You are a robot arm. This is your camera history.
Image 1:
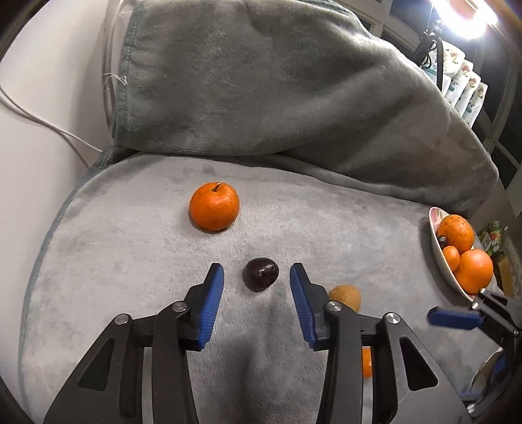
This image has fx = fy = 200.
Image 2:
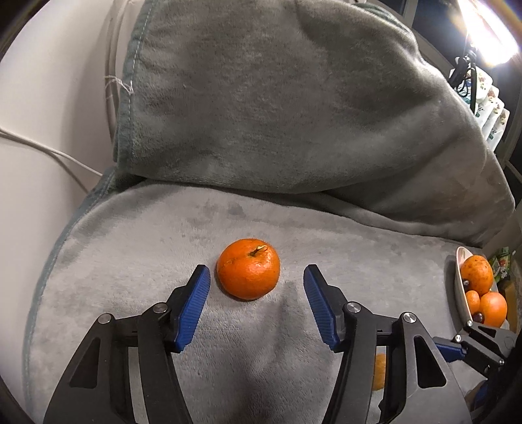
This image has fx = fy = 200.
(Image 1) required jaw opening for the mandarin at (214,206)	4.1cm
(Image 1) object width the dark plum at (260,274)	2.6cm
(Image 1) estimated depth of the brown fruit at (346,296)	12.4cm
